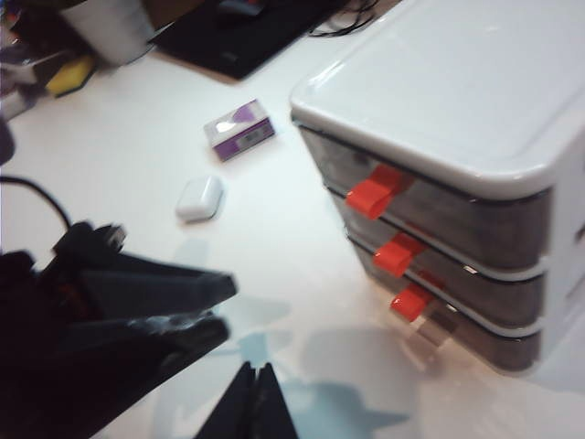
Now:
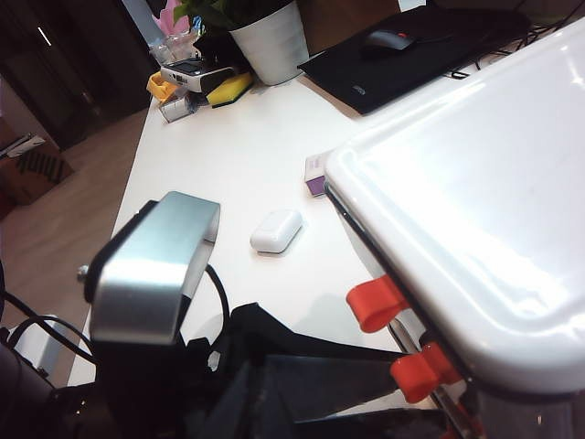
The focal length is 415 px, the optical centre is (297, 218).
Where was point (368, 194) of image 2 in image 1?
[365, 106]
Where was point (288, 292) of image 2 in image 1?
[235, 247]
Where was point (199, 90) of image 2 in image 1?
[34, 80]
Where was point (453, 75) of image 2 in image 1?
[311, 34]
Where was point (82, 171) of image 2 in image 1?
out of view
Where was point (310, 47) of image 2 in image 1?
[154, 21]
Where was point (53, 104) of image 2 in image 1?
out of view
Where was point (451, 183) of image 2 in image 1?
[426, 85]
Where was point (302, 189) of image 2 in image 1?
[209, 157]
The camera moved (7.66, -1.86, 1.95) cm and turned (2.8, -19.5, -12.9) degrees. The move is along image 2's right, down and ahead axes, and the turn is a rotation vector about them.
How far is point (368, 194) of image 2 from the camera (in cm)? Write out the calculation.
In image 1: (365, 106)
Lens distortion: small
Corrected for the turn = (365, 106) rotated by (-2.8, 19.5, 12.9) degrees = (548, 151)
Disparity in x = 548 - 368 = 180 px
Pixels from centre = 548 - 297 = 251 px
Depth = (focal length · move right - pixels from centre · move ahead) / disparity = (415 · 7.66 - 251 · 1.95) / 180 = (3178.9 - 489.45) / 180 = 2689.45 / 180 = 14.9 cm
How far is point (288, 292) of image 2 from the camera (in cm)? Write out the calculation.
In image 1: (235, 247)
Lens distortion: small
Corrected for the turn = (235, 247) rotated by (-2.8, 19.5, 12.9) degrees = (369, 269)
Disparity in x = 369 - 288 = 81 px
Pixels from centre = 369 - 297 = 72 px
Depth = (focal length · move right - pixels from centre · move ahead) / disparity = (415 · 7.66 - 72 · 1.95) / 81 = (3178.9 - 140.4) / 81 = 3038.5 / 81 = 37.5 cm
